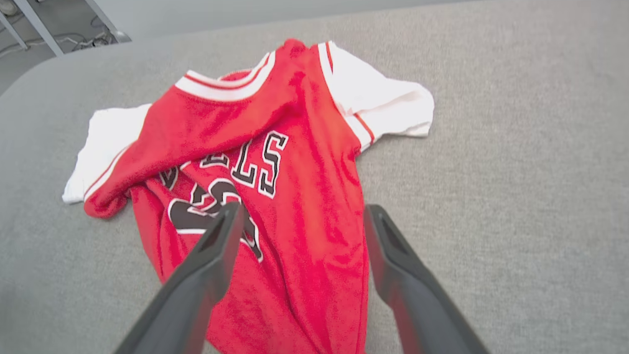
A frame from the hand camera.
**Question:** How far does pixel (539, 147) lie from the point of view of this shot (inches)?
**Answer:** ~9.8 in.

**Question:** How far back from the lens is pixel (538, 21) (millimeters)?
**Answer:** ~333 mm.

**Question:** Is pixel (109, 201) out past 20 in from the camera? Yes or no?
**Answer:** No.

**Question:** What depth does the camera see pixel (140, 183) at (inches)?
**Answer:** ~11.0 in.

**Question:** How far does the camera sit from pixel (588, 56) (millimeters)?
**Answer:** ~293 mm.

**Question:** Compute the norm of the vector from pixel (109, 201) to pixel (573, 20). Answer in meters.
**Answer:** ~0.510 m.

